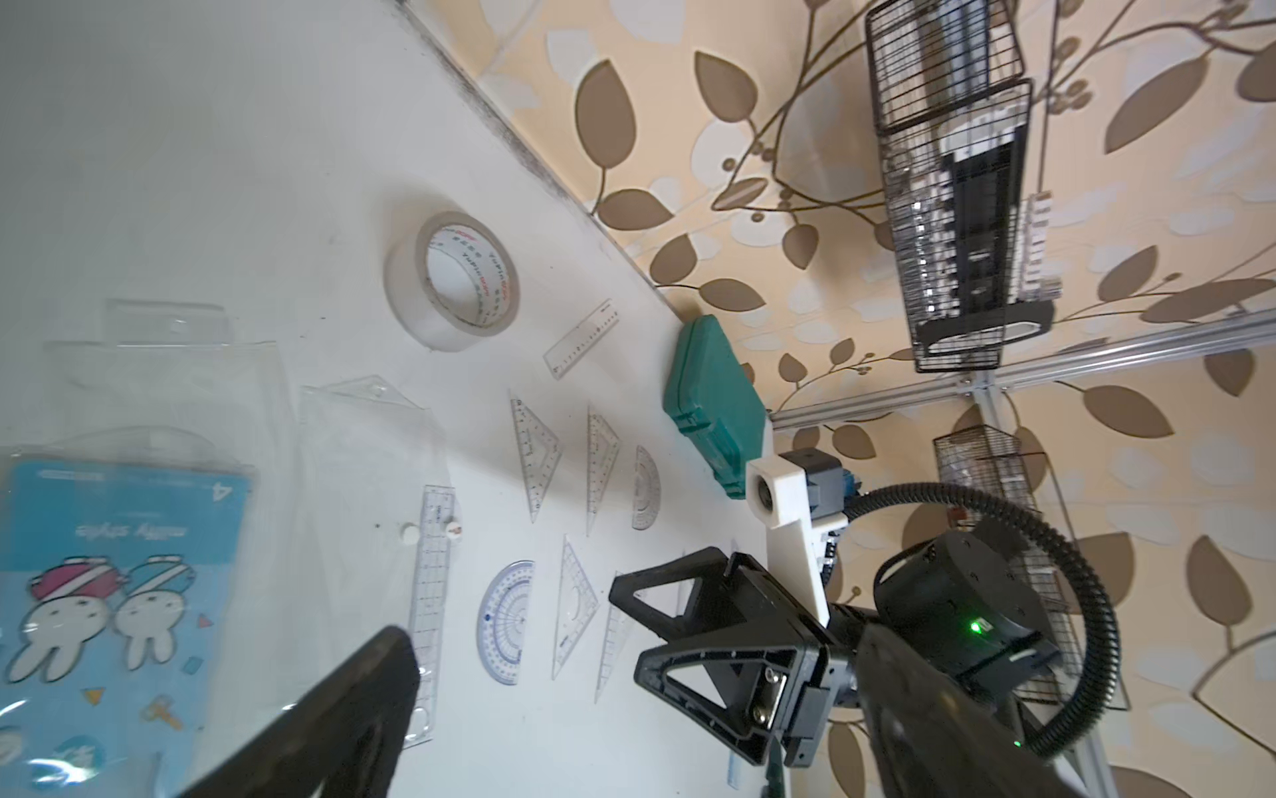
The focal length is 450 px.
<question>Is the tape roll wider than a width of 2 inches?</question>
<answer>Yes</answer>
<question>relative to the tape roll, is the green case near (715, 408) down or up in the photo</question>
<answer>down</answer>
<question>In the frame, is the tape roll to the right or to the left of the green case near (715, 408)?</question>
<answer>left</answer>
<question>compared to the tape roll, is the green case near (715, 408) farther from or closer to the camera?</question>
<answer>farther</answer>
